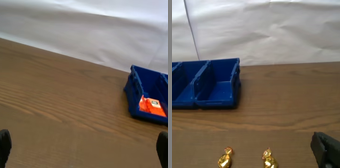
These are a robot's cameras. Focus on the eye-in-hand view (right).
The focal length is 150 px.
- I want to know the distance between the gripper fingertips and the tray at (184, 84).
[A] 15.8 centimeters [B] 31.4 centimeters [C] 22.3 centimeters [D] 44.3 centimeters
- [D]
